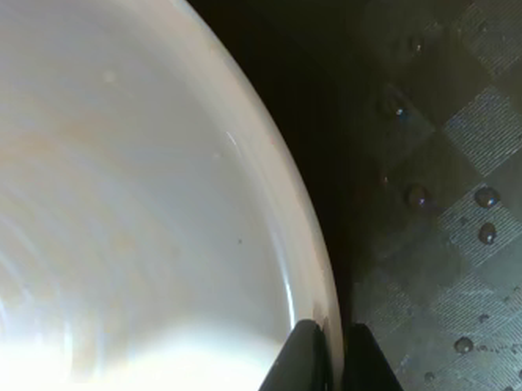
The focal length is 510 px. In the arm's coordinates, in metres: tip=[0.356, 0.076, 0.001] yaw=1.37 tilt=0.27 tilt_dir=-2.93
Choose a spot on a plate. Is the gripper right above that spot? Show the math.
Plate: pixel (69, 195)
Spot straight below the gripper: (336, 320)
Offset right in the image ≈ -0.054 m
Offset up in the image ≈ 0.026 m
Image right, in the arm's axes = (cos(yaw), sin(yaw)) = (cos(1.37), sin(1.37)) = (0.199, 0.980)
Image up, in the arm's axes = (-sin(yaw), cos(yaw)) = (-0.980, 0.199)
Move = offset right × image right + offset up × image up = -0.054 × (0.199, 0.980) + 0.026 × (-0.980, 0.199) = (-0.036, -0.048) m
New position = tip + move = (0.356, 0.076) + (-0.036, -0.048) = (0.320, 0.028) m
Length of the move = √((-0.036)² + (-0.048)²) = 0.060 m
Lined up (within 0.02 m)? 0.060 ≥ 0.02, so no
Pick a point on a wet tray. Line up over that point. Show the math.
Wet tray: pixel (510, 195)
Spot straight below the gripper: (336, 320)
Offset right in the image ≈ 0.032 m
Offset up in the image ≈ 0.028 m
Image right, in the arm's axes = (cos(yaw), sin(yaw)) = (cos(1.37), sin(1.37)) = (0.199, 0.980)
Image up, in the arm's axes = (-sin(yaw), cos(yaw)) = (-0.980, 0.199)
Move = offset right × image right + offset up × image up = 0.032 × (0.199, 0.980) + 0.028 × (-0.980, 0.199) = (-0.021, 0.037) m
New position = tip + move = (0.356, 0.076) + (-0.021, 0.037) = (0.335, 0.113) m
Length of the move = √((-0.021)² + 0.037²) = 0.043 m
Lined up to begin with (within 0.02 m)? 0.043 ≥ 0.02, so no
